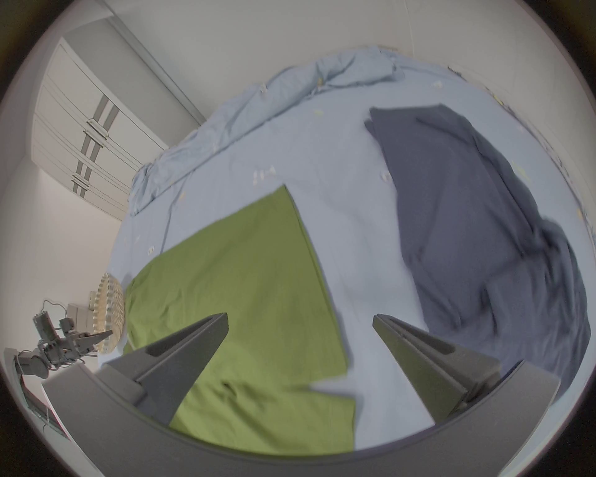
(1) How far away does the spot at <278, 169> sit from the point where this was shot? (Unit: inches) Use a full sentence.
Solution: The depth of the spot at <278, 169> is 10.8 inches.
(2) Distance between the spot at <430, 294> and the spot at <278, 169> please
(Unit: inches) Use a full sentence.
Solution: The spot at <430, 294> and the spot at <278, 169> sit about 11.2 inches from each other.
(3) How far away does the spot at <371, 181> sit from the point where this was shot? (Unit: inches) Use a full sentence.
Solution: The spot at <371, 181> is at a depth of 7.7 inches.
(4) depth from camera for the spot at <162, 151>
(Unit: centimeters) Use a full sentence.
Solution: The z-distance from the camera to the spot at <162, 151> is 83.6 centimeters.
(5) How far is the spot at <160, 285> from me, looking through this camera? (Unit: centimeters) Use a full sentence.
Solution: The camera sees the spot at <160, 285> at a depth of 25.6 centimeters.
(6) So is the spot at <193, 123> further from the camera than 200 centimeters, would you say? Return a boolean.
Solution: False
